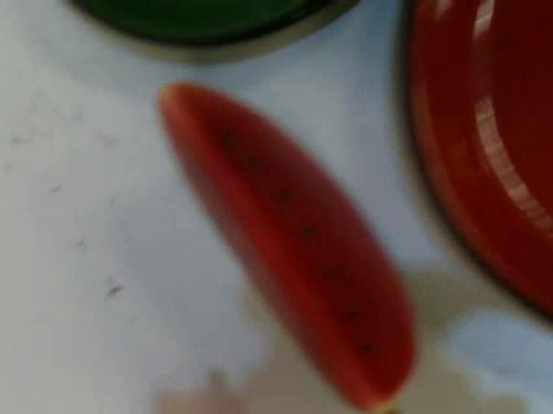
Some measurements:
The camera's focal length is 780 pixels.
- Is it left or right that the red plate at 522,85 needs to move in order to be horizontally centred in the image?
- Left.
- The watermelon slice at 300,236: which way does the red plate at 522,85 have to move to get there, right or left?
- Left.
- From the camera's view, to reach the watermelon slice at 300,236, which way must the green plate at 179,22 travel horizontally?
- Right.
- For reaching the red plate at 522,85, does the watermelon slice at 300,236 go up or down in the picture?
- Up.
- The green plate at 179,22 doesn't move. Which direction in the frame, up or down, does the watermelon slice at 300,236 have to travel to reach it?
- Up.
